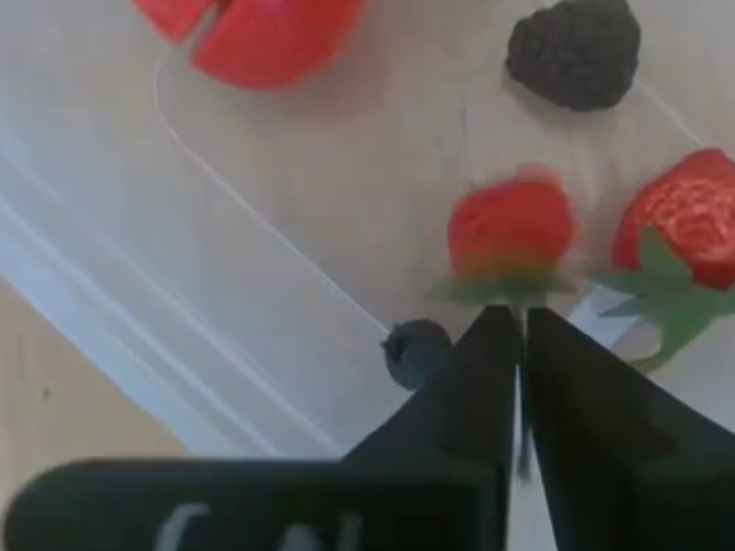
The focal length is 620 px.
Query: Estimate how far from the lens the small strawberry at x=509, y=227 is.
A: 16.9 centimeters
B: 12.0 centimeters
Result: B
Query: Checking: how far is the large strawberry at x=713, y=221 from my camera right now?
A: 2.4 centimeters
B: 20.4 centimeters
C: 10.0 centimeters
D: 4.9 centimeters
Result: C
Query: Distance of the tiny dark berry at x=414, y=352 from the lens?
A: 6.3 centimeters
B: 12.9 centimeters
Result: B
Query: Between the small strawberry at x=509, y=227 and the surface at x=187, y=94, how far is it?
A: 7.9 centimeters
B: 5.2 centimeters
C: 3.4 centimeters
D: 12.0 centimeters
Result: A
